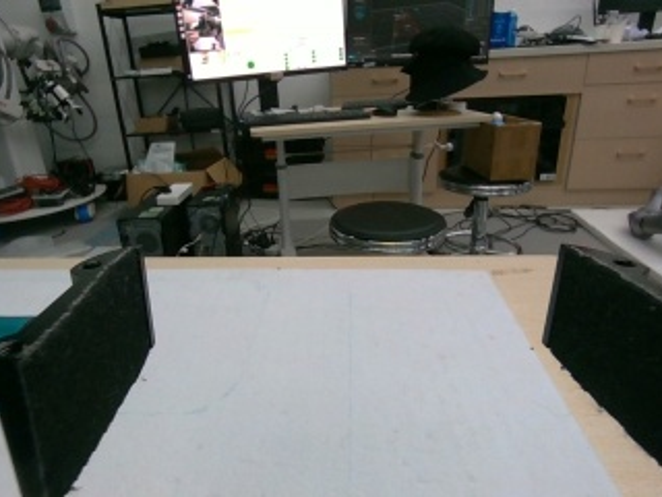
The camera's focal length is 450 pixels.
depth to the spot at (238, 309) (feet) = 1.3
the spot at (431, 185) camera distance (feet) = 8.9
range to the spot at (317, 241) (feet) = 7.6
true distance the spot at (317, 241) to the spot at (379, 154) (feet) = 2.2
farther one between the spot at (660, 268) and the spot at (379, 154) = spot at (379, 154)
